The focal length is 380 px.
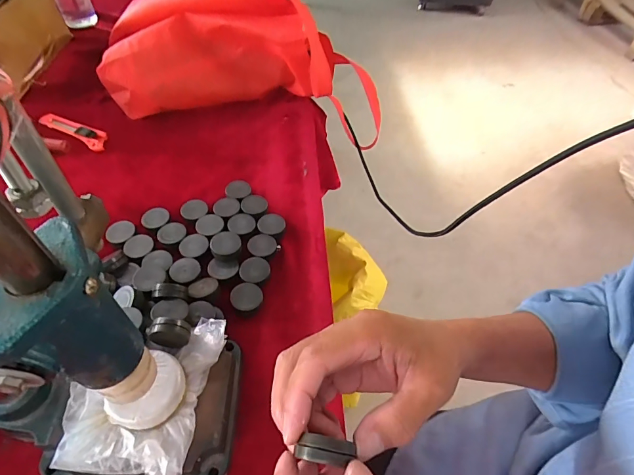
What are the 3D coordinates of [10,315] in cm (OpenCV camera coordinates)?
(-13.0, 3.3, 15.5)

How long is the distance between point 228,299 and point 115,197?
8.37 inches

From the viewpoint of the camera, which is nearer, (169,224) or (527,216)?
(169,224)

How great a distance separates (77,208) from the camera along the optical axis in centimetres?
22.8

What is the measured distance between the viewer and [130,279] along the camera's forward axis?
38.9 centimetres

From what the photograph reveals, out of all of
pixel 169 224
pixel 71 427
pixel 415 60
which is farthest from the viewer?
pixel 415 60

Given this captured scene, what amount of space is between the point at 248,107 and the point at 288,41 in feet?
0.394

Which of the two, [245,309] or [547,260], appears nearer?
[245,309]

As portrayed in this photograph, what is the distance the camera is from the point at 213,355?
12.43 inches

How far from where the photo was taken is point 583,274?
126.3 cm

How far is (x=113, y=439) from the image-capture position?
0.916 ft

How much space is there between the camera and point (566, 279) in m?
1.261

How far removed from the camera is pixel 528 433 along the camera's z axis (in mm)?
403

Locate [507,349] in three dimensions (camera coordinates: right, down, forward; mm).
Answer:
(148, 87, 301)

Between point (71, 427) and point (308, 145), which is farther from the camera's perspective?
point (308, 145)

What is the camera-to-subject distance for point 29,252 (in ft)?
0.494

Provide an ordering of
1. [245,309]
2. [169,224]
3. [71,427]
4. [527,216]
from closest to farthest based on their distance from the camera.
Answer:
[71,427] < [245,309] < [169,224] < [527,216]

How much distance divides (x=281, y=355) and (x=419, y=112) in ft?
5.504

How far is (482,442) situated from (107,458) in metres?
0.369

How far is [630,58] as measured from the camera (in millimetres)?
1950

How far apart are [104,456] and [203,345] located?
10.2cm

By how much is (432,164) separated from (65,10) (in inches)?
51.84

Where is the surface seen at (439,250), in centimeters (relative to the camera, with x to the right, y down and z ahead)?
(40.9, 4.5, 128.7)
